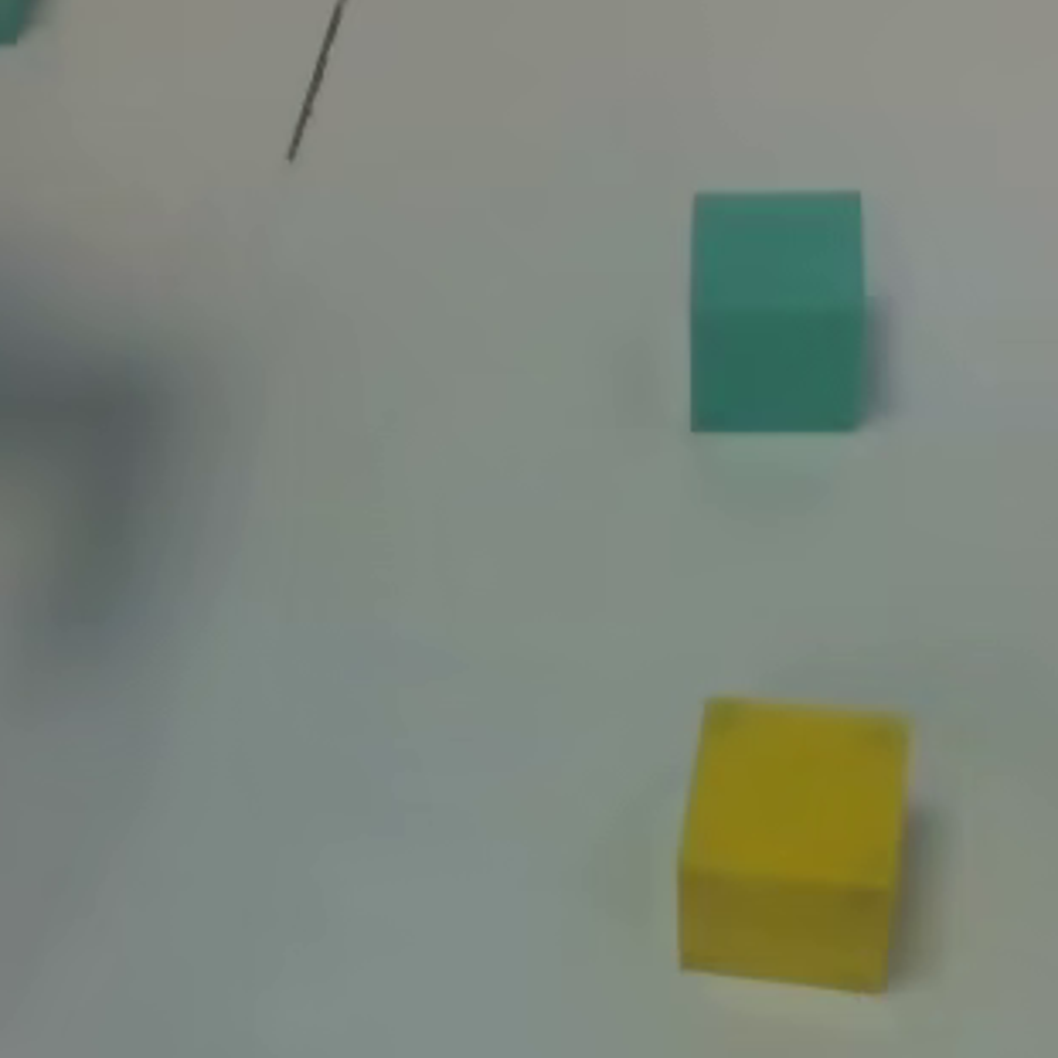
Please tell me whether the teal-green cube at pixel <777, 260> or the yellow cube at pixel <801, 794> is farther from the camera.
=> The teal-green cube
